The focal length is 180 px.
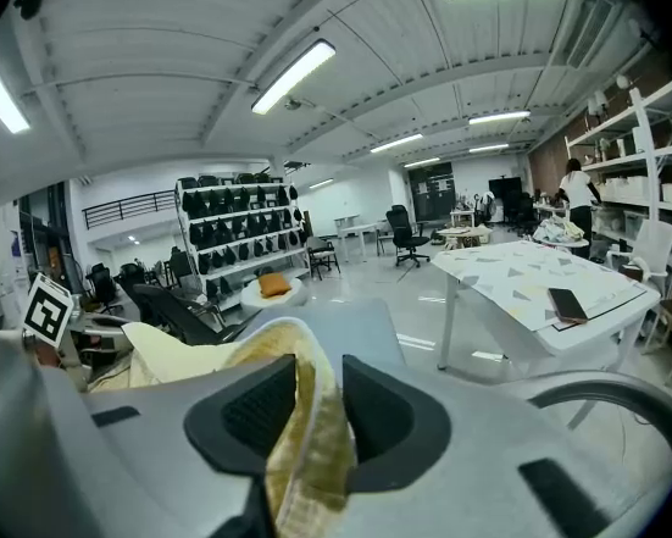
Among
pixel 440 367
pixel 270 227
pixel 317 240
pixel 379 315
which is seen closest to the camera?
pixel 379 315

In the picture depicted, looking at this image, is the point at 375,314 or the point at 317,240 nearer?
the point at 375,314

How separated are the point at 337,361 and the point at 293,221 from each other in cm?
316.7

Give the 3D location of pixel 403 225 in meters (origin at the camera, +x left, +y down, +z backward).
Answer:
(-1.295, -0.833, -3.395)

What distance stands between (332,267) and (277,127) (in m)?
3.066

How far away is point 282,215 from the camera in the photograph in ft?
10.312

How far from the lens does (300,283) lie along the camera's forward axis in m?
2.657

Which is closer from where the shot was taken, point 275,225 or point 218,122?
point 218,122

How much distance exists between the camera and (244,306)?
2234 mm

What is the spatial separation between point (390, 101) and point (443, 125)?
6.935ft

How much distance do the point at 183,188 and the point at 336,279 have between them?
282.1cm

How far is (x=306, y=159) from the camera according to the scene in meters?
4.010

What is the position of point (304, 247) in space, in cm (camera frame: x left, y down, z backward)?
(62.1, -43.4, -354.2)

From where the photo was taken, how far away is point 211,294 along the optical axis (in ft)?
7.167

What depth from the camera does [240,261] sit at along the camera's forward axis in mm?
2572

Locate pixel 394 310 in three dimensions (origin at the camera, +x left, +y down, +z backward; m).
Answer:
(-0.656, 0.462, -1.999)

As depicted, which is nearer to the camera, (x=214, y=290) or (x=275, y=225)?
(x=214, y=290)

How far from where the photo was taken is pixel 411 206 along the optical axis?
5168mm

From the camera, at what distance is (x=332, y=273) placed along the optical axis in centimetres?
375.4

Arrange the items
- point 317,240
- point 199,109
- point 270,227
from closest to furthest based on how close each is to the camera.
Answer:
point 199,109 → point 270,227 → point 317,240

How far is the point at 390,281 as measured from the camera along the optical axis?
9.258ft

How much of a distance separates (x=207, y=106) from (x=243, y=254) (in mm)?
2187

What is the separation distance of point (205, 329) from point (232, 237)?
7.219 feet
